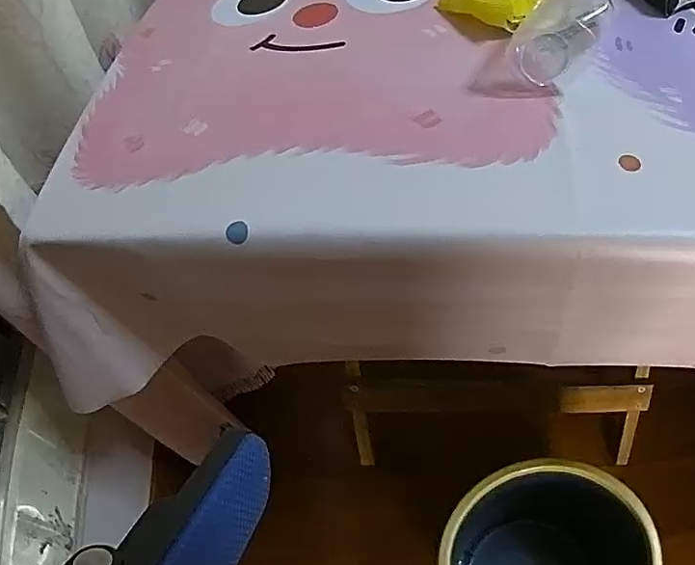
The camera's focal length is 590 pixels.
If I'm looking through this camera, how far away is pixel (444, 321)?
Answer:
Its depth is about 34.9 cm.
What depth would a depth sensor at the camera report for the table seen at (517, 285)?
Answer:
It's about 31.6 cm away.
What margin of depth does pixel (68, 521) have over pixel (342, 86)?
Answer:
The gap is 29.8 cm.
